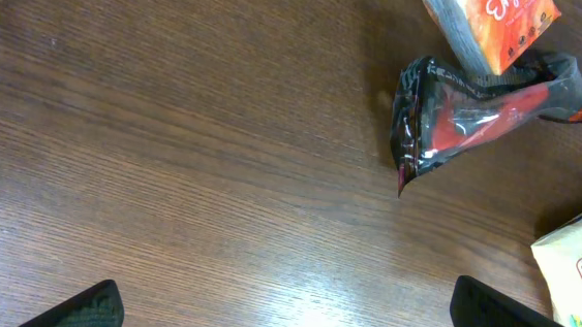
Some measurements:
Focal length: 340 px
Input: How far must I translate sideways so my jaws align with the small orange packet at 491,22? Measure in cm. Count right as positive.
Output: +10.3
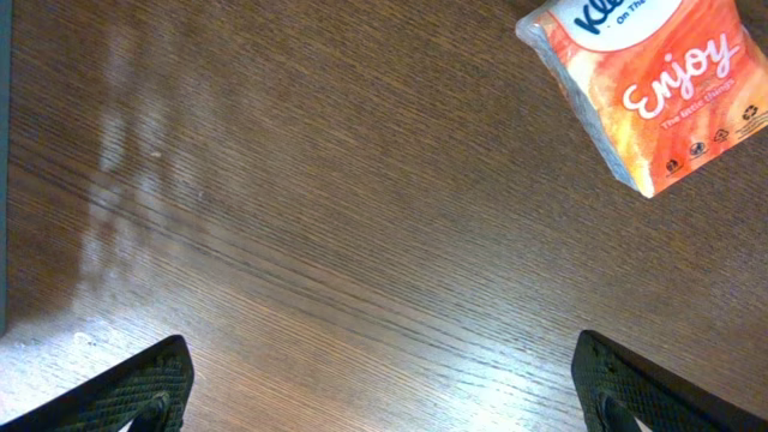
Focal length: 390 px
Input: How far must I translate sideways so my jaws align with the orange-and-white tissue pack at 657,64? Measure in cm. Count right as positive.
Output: +8.2
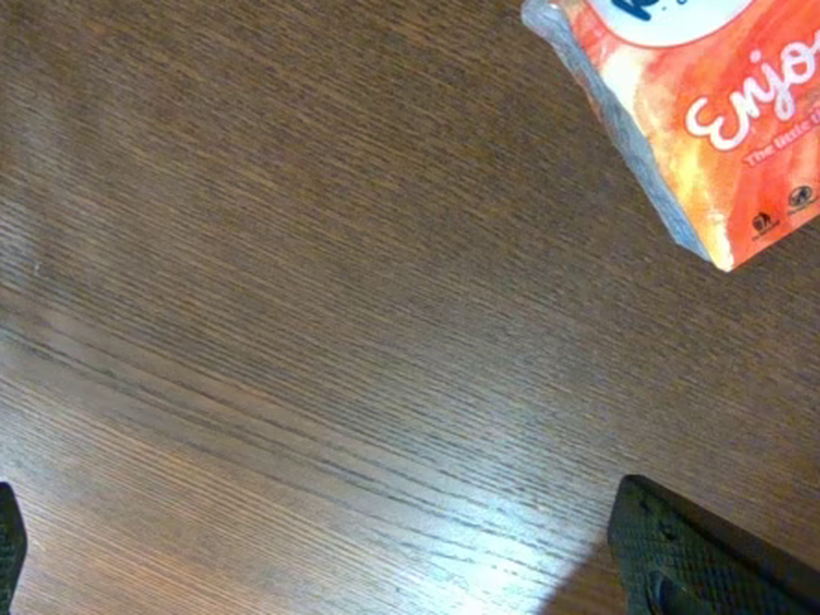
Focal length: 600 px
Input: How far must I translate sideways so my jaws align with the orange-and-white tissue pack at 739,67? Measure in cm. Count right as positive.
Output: +8.3
